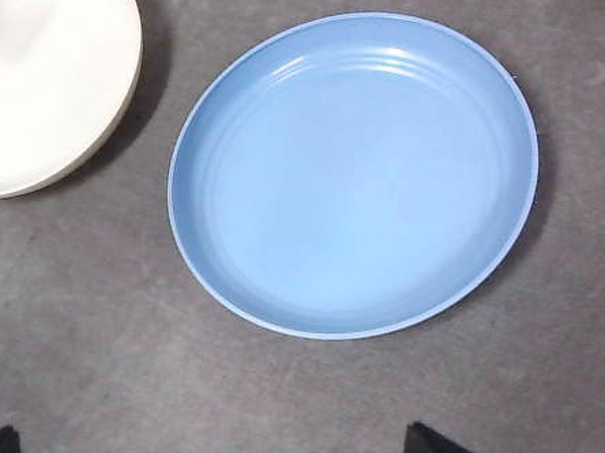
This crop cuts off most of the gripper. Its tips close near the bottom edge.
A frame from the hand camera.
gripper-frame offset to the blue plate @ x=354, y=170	83 mm right, 11 mm up and 257 mm forward.
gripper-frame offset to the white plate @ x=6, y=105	151 mm left, 40 mm up and 369 mm forward.
